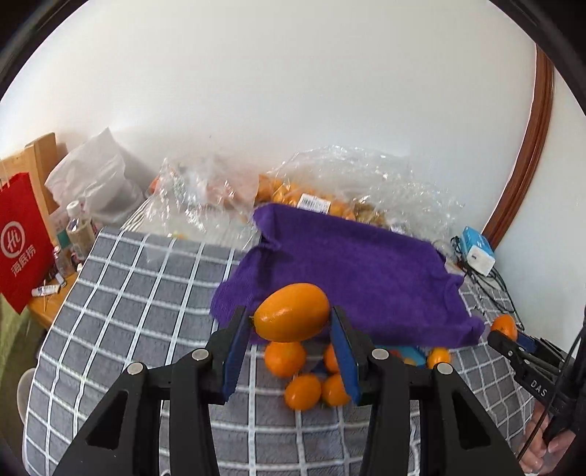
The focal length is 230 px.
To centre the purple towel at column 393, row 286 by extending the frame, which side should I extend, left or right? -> right
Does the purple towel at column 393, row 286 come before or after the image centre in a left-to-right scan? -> after
